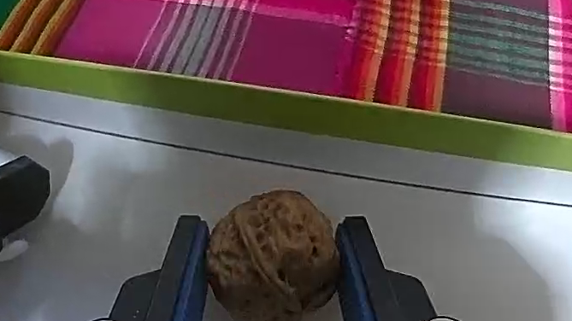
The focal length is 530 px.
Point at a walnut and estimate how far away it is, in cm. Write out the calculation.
Location: (272, 253)
Endpoints: (219, 300), (329, 220)
Span in pixels = √((329 − 219)² + (300 − 220)²) = 136 px
Physical span ≈ 2.9 cm
Distance = focal length × physical span / span in pixels = 530 × 2.9 / 136 = 11.3 cm
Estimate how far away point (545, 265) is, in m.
0.119
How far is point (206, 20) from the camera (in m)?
0.174
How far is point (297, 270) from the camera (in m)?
0.102
